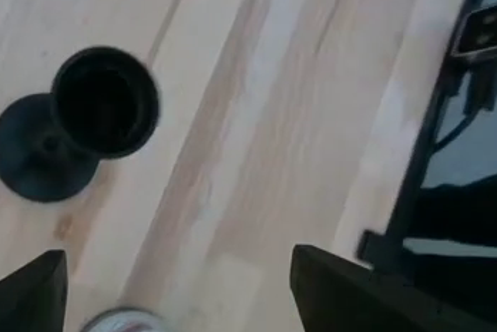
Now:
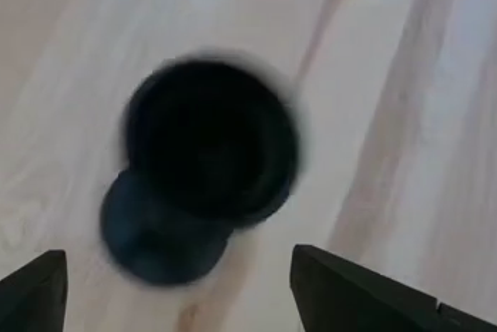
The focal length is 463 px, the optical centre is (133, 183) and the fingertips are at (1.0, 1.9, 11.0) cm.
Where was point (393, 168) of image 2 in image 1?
[223, 116]
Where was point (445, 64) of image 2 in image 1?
[265, 37]
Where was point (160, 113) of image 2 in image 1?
[76, 78]
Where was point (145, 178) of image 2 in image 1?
[58, 123]
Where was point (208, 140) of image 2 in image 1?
[102, 99]
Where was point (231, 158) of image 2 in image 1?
[115, 112]
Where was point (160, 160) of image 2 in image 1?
[69, 109]
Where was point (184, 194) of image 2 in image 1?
[85, 135]
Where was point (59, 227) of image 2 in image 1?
out of view
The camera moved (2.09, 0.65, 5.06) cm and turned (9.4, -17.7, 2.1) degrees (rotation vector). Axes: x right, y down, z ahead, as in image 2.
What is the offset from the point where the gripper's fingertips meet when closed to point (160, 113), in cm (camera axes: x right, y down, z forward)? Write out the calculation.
In image 1: (76, 78)
Lens distortion: small
With the camera's turn undone = (76, 78) rotated by (-9.4, 17.7, -2.1) degrees = (218, 155)
Disparity in x = 218 − 160 = 58 px
Pixels from centre = 218 − 133 = 85 px
Depth = (focal length × move right − pixels from centre × move ahead) ÷ disparity = (463 × 2.09 − 85 × 5.06) ÷ 58 = (967.67 − 430.1) ÷ 58 = 537.57 ÷ 58 = 9.3 cm
Right of the camera = (x − centre x) × depth ÷ focal length = (160 − 133) × 9.3 ÷ 463 = 0.5 cm
Down from the camera = (y − centre y) × depth ÷ focal length = (113 − 183) × 9.3 ÷ 463 = -1.4 cm
From the fingertips = (right, down, depth) − fingertips = (0.5, -1.4, 9.3) − (1.0, 1.9, 11.0) = (-0.5, -3.3, -1.7) cm
Is that point where the fingertips would close? no
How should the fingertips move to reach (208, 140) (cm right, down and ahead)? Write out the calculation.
In image 1: (102, 99)
Lens distortion: small
With the camera's turn undone = (102, 99) rotated by (-9.4, 17.7, -2.1) degrees = (245, 174)
Disparity in x = 245 − 208 = 37 px
Pixels from centre = 245 − 133 = 112 px
Depth = (focal length × move right − pixels from centre × move ahead) ÷ disparity = (463 × 2.09 − 112 × 5.06) ÷ 37 = (967.67 − 566.72) ÷ 37 = 400.95 ÷ 37 = 10.8 cm
Right of the camera = (x − centre x) × depth ÷ focal length = (208 − 133) × 10.8 ÷ 463 = 1.7 cm
Down from the camera = (y − centre y) × depth ÷ focal length = (140 − 183) × 10.8 ÷ 463 = -1.0 cm
From the fingertips = (right, down, depth) − fingertips = (1.7, -1.0, 10.8) − (1.0, 1.9, 11.0) = (0.7, -2.9, -0.2) cm
Is that point where the fingertips would close? no
